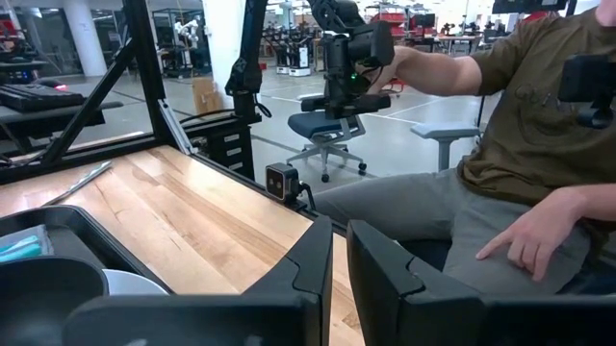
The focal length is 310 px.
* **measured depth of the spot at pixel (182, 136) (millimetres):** 715
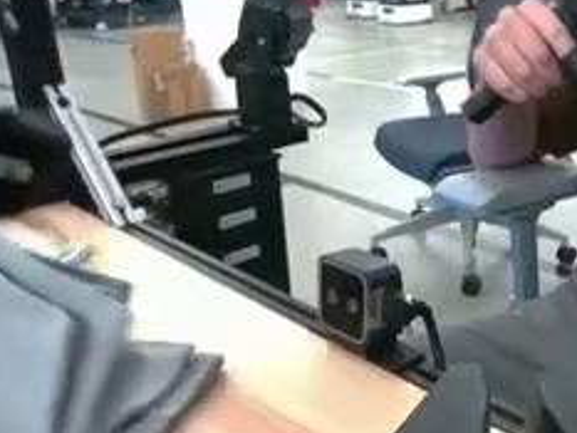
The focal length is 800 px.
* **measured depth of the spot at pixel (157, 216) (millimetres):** 857
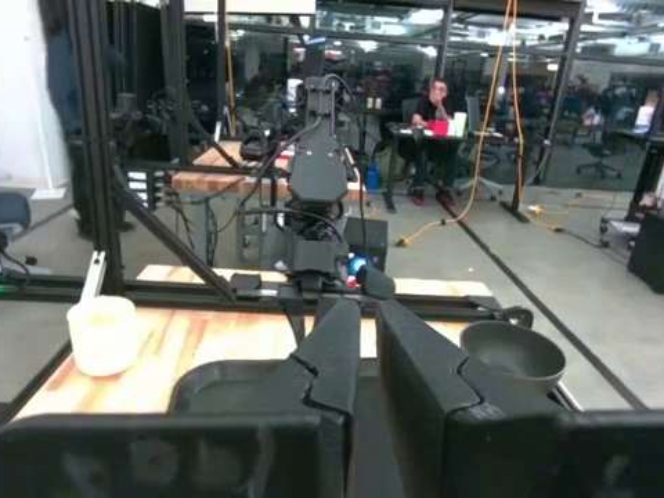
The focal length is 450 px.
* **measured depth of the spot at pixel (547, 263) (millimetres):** 3069
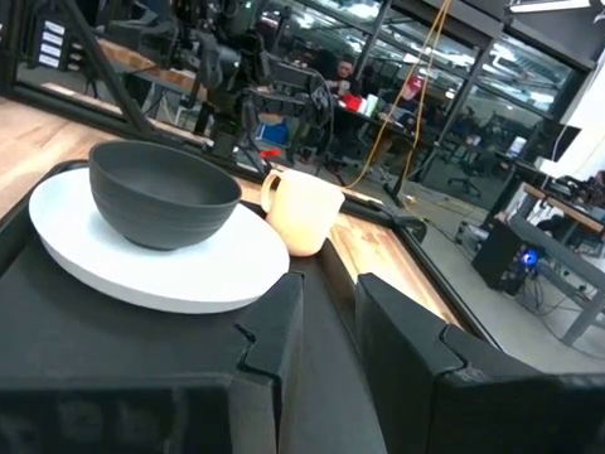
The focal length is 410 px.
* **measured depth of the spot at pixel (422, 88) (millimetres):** 4261
